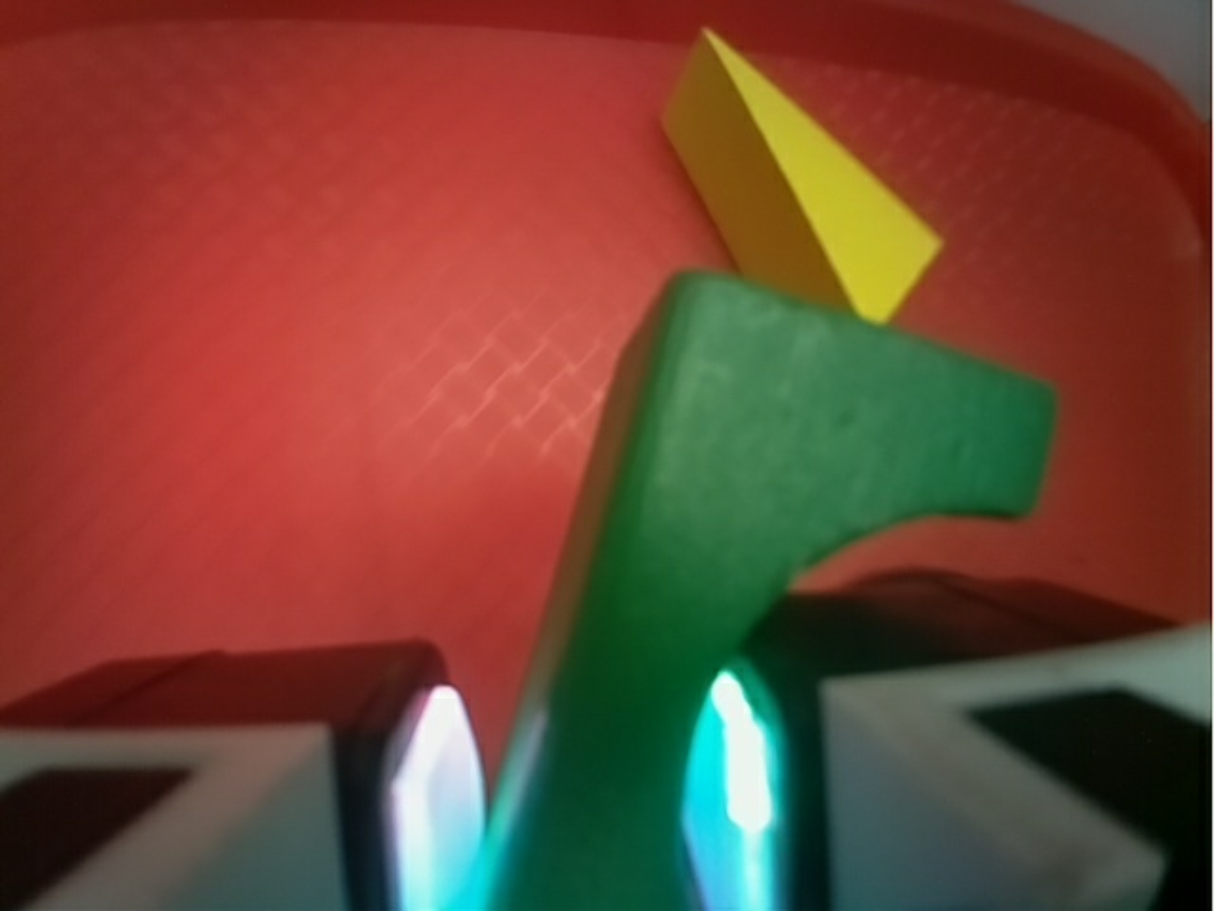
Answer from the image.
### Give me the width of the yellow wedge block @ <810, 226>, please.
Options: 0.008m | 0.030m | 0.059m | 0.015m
0.030m

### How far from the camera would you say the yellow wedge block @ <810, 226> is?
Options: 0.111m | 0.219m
0.111m

